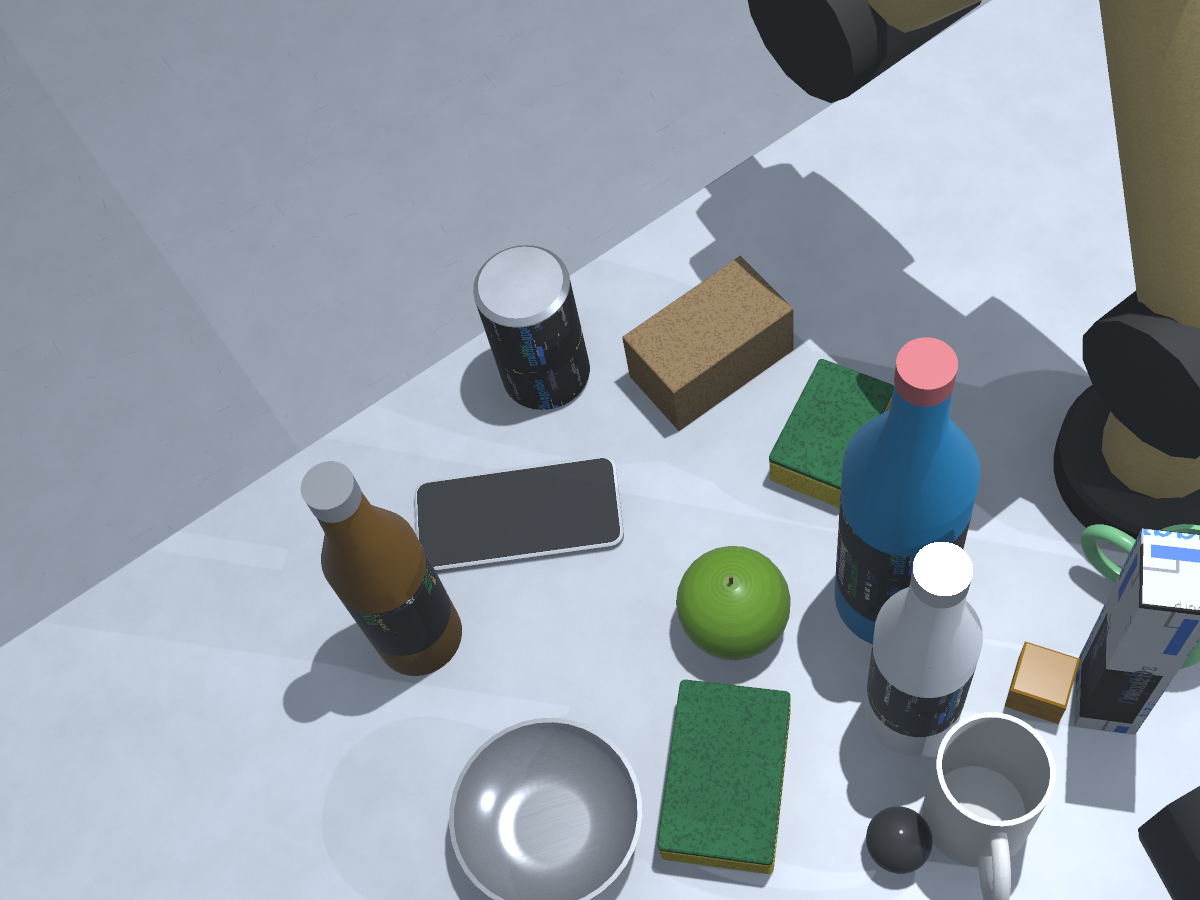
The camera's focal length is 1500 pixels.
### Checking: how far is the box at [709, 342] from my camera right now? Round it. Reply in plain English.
The depth at the box at [709, 342] is 104 centimeters.

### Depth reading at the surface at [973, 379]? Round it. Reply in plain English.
In this image, the depth of the surface at [973, 379] is roughly 107 centimeters.

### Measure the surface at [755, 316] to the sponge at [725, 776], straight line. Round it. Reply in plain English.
The distance from the surface at [755, 316] to the sponge at [725, 776] is 32 centimeters.

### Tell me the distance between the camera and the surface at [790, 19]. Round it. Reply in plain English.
The distance between the camera and the surface at [790, 19] comes out to 88 centimeters.

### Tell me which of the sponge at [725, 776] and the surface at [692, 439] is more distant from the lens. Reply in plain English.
Checking the sponge at [725, 776] against the surface at [692, 439], the farther from the camera turns out to be the surface at [692, 439].

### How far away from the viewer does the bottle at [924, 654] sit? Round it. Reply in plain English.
The camera sees the bottle at [924, 654] at a depth of 81 centimeters.

